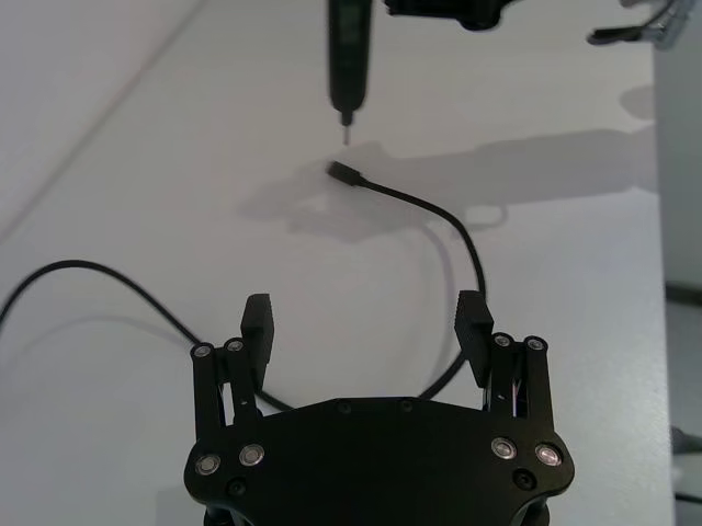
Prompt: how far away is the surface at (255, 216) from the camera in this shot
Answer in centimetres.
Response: 38.6 cm

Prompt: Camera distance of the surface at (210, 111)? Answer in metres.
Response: 0.503 m

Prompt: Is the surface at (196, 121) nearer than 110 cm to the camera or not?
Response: yes

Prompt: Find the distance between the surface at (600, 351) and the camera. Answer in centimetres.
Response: 26.9 cm

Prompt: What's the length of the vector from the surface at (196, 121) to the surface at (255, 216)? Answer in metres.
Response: 0.188 m

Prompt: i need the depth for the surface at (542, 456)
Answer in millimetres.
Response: 100 mm

